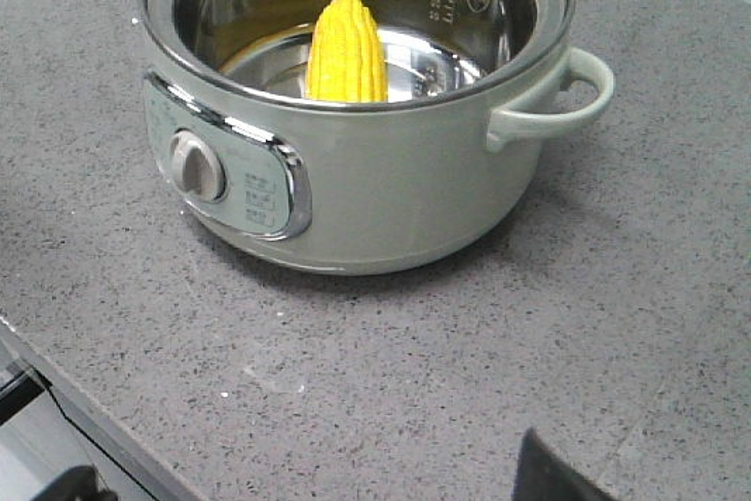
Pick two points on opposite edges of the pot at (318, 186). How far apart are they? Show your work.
True size ≈ 21.7 cm
Opposite edges: (149, 137), (550, 137)
Size in pixels = 550 - 149 = 401 px
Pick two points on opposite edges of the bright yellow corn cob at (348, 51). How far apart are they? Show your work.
True size ≈ 4.3 cm
Opposite edges: (311, 51), (381, 51)
Size in pixels = 381 - 311 = 70 px
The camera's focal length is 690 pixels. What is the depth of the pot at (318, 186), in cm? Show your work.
Depth = focal length * true size / size in pixels = 690 * 21.7 / 401 = 37.3 cm
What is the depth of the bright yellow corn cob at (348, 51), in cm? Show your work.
Depth = focal length * true size / size in pixels = 690 * 4.3 / 70 = 42.4 cm
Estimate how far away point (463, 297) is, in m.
0.419
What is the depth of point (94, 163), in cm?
50.1
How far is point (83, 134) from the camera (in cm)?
52.1
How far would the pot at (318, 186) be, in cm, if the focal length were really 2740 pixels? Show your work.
Depth = focal length * true size / size in pixels = 2740 * 21.7 / 401 = 148.3 cm
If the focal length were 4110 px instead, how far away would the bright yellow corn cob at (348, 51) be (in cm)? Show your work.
Depth = focal length * true size / size in pixels = 4110 * 4.3 / 70 = 252.5 cm
